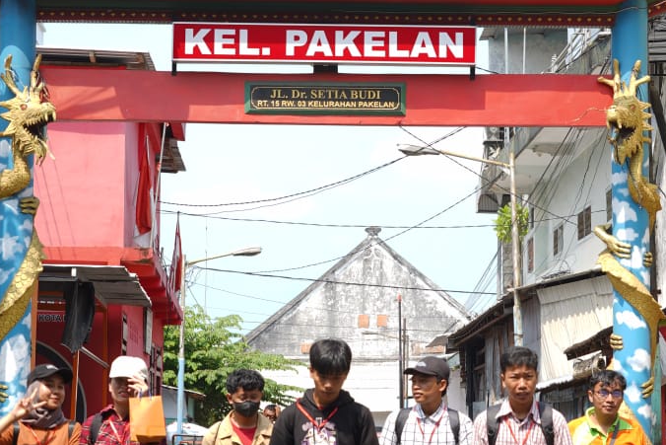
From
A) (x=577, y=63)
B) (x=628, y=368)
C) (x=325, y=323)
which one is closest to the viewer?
(x=628, y=368)

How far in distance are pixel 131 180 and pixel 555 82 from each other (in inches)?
491

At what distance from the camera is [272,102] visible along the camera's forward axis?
15.0 meters

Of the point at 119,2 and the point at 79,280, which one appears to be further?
the point at 79,280

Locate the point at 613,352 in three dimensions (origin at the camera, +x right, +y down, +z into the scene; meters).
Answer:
(2.97, 1.38, 16.69)

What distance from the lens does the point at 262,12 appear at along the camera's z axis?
48.9 feet

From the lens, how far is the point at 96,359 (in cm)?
2484

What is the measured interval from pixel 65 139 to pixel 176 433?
9755mm

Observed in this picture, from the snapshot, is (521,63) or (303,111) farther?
(521,63)

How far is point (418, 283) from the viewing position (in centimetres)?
7167

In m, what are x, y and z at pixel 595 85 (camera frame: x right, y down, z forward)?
(2.47, -1.29, 14.89)

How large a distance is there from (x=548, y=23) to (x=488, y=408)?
21.9 ft

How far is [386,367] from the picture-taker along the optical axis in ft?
230

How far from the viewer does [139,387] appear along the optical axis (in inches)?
349

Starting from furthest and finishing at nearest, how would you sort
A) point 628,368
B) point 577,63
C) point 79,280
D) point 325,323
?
point 325,323, point 577,63, point 79,280, point 628,368

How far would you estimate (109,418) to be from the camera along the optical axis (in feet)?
29.0

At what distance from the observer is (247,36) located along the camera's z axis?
15.0 meters

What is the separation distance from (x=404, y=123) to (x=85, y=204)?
1168 centimetres

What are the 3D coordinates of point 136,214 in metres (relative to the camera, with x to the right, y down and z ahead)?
(-3.27, -0.13, 26.56)

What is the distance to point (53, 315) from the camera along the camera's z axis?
75.1ft

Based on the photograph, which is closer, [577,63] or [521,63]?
[577,63]

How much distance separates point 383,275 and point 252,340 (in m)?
6.62

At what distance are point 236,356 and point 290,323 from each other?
19825 millimetres
